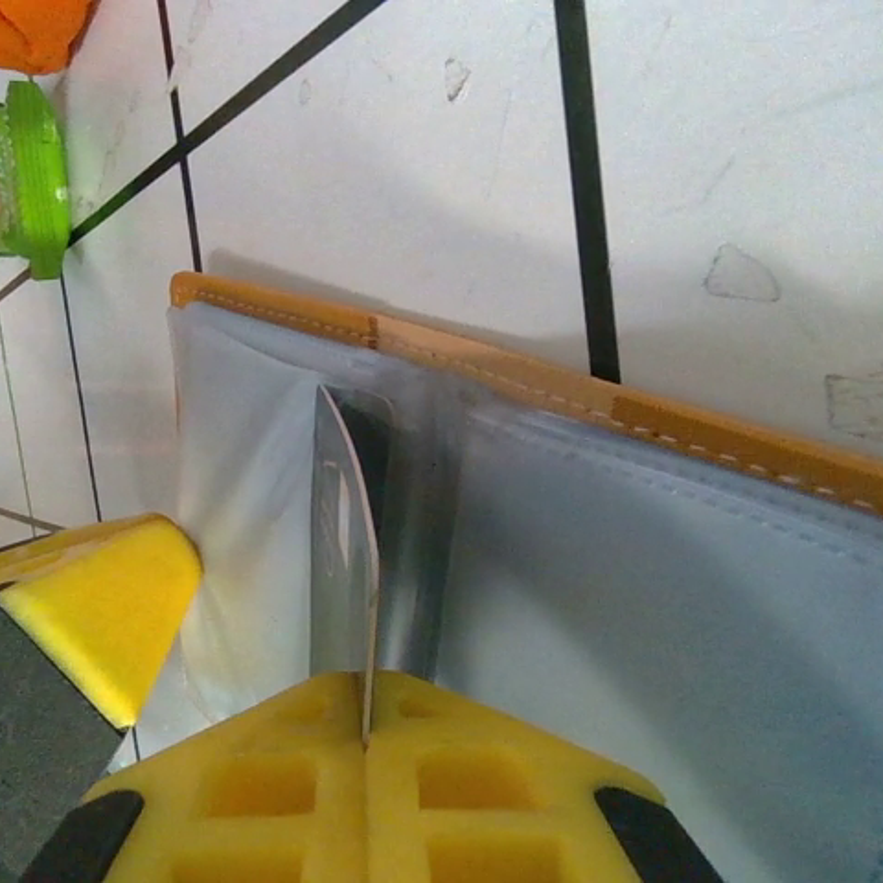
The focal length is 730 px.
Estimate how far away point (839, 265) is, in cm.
6.4
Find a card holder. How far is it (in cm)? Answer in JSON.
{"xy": [718, 626], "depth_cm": 7.3}
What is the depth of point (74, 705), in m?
0.130
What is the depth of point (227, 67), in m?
0.139
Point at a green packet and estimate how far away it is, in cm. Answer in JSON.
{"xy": [13, 148], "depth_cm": 20.7}
